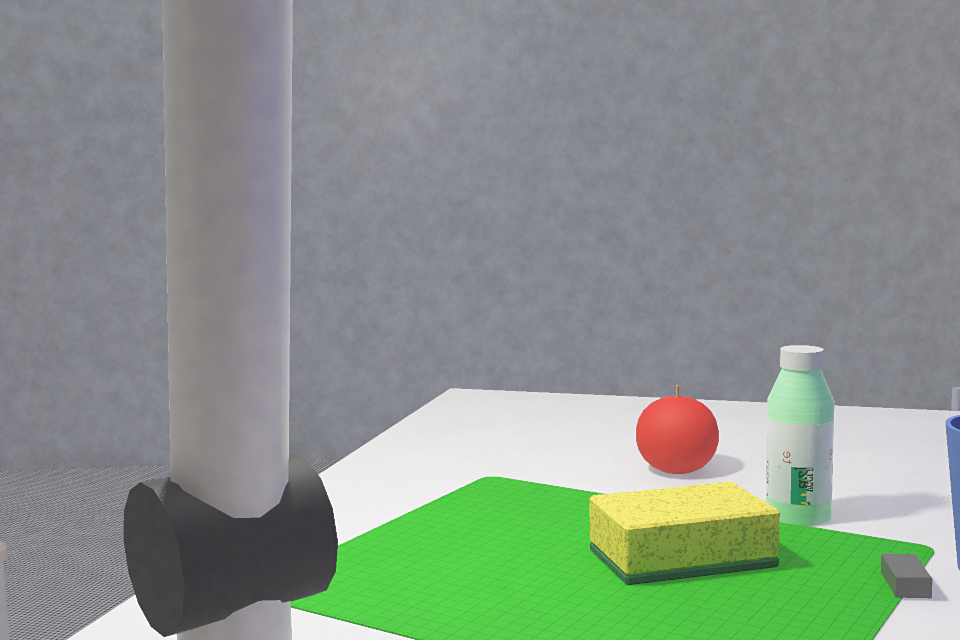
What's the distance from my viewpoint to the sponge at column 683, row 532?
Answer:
About 0.75 m from the camera.
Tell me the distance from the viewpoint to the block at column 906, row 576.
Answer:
Around 0.71 m.
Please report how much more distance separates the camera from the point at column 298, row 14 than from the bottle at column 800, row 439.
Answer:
3.18 m behind.
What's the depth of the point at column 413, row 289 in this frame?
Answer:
The point at column 413, row 289 sits about 4.18 m away.
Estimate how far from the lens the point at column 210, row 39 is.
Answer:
Roughly 0.45 m from the viewpoint.
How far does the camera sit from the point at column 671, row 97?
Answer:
4.13 m, roughly.
